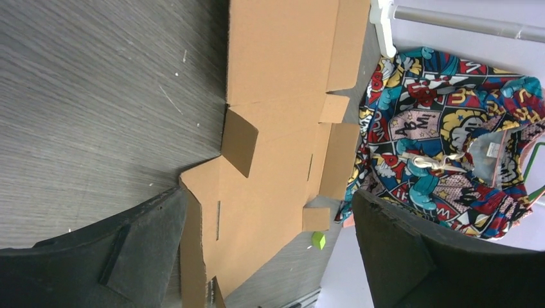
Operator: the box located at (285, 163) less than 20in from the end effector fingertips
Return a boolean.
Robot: True
